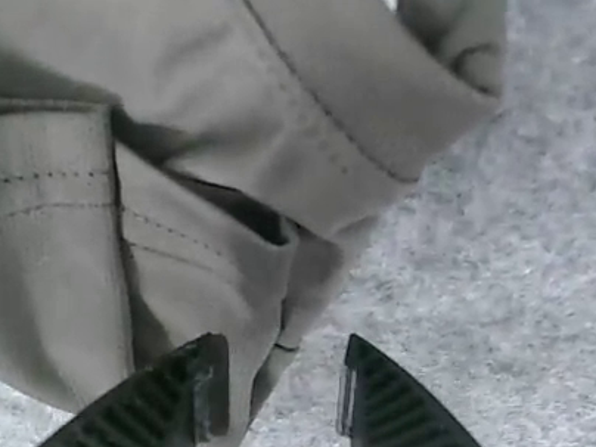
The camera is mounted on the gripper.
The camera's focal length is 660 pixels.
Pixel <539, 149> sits 13.2 cm from the camera.
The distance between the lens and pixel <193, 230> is 13.1 cm.
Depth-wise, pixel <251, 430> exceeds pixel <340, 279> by 3.4 cm.
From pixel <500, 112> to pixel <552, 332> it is 5.6 cm.
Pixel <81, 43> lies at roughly 11.8 cm from the camera.
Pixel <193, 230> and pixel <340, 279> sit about 3.4 cm from each other.
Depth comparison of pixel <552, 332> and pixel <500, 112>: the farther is pixel <552, 332>.
